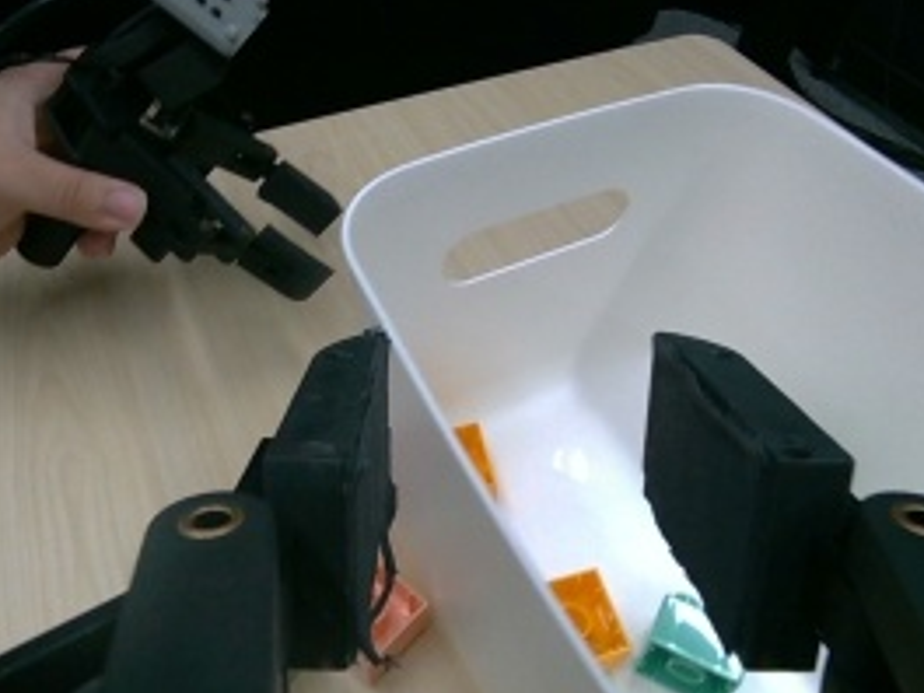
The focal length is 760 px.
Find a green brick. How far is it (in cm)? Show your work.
Pixel: (687, 652)
Edges: (652, 627), (741, 675)
Size in the image = √((741 - 652)² + (675 - 627)²) = 101 px
Real size ≈ 3.4 cm
Distance = focal length · real size / size in the image = 760 · 3.4 / 101 = 25.6 cm
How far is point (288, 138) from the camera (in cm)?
49.8
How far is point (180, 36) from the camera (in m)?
0.302
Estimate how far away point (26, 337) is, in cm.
38.0
